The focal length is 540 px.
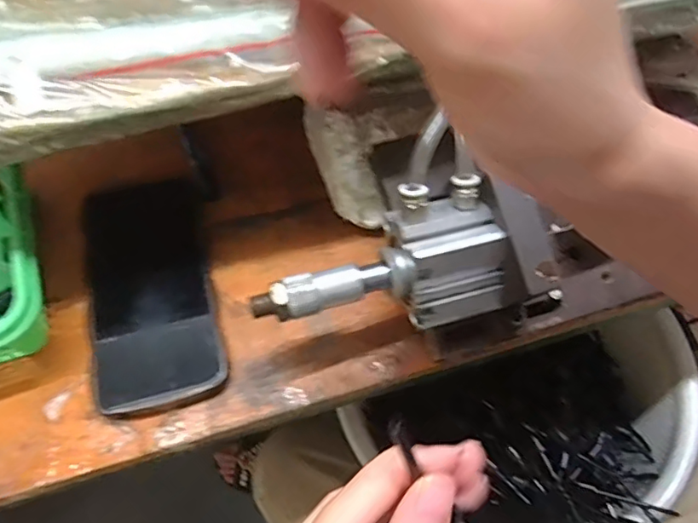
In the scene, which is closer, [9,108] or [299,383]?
[9,108]

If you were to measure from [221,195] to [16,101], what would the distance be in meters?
0.16

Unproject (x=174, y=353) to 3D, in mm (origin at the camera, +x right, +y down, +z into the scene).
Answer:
(-107, 56, 337)

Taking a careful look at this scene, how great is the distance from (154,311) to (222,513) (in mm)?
728

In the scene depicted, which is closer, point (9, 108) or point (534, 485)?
point (9, 108)

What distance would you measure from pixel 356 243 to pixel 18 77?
22.0 cm

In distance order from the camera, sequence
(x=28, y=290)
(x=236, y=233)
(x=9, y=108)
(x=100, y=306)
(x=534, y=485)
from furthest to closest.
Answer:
(x=534, y=485)
(x=236, y=233)
(x=100, y=306)
(x=28, y=290)
(x=9, y=108)

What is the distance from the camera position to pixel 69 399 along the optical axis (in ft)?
1.09

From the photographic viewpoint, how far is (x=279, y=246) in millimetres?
393

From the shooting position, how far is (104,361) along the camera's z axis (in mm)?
340

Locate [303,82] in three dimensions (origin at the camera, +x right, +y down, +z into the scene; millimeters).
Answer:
(-12, -47, 142)

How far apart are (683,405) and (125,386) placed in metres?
0.50

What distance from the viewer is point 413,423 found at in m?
0.57

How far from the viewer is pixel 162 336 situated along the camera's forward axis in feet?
1.13

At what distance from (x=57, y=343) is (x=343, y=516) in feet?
0.86

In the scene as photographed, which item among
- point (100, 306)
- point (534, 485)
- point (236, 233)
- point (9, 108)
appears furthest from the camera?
point (534, 485)

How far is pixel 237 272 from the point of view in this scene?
1.243 feet

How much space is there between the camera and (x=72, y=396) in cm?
33.2

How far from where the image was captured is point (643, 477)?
0.50m

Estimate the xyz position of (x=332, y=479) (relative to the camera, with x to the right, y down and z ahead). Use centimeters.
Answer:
(-1.5, 20.7, 51.7)

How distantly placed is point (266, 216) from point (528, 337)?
0.20 m

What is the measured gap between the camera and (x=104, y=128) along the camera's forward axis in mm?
278

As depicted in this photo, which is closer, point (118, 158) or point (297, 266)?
point (297, 266)
